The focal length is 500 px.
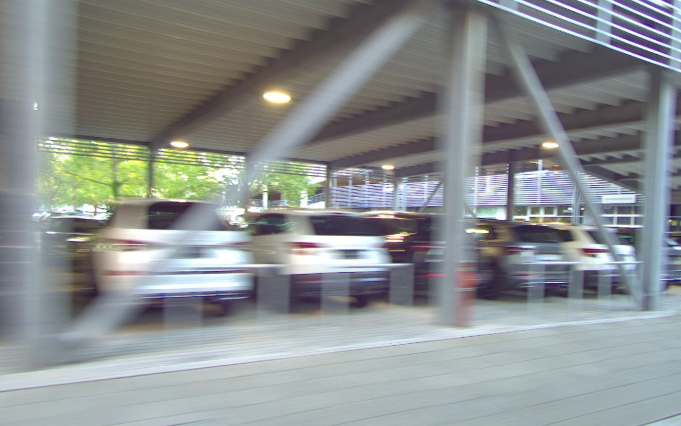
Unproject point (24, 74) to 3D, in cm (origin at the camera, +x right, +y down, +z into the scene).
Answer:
(-274, -116, 425)

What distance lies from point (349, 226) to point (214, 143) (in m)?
19.9

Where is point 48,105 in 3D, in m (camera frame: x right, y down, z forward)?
(-2.55, -0.90, 4.28)

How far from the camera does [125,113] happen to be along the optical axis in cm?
1927

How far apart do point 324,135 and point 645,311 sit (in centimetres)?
1365

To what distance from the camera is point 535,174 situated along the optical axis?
35164mm

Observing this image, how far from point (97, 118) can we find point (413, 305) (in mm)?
17120

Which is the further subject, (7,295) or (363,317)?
(363,317)

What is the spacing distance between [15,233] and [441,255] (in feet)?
17.2

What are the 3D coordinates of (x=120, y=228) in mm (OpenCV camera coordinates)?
(-2648, 182, 5848)

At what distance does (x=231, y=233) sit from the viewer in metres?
6.42

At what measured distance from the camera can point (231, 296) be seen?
22.4 ft

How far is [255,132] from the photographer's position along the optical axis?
23006 millimetres

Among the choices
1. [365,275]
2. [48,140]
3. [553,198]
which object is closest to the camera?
[48,140]

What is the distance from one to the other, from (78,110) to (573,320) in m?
18.6

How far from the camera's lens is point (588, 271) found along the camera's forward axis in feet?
36.0

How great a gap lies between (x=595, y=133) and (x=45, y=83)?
22.1 metres

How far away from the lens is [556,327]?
269 inches

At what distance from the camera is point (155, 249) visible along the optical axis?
15.9ft

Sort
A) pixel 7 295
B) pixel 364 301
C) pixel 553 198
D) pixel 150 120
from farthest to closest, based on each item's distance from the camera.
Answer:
pixel 553 198, pixel 150 120, pixel 364 301, pixel 7 295

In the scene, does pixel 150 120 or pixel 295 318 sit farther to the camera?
pixel 150 120

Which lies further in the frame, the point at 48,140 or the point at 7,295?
the point at 7,295

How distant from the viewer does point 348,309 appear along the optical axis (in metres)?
7.53
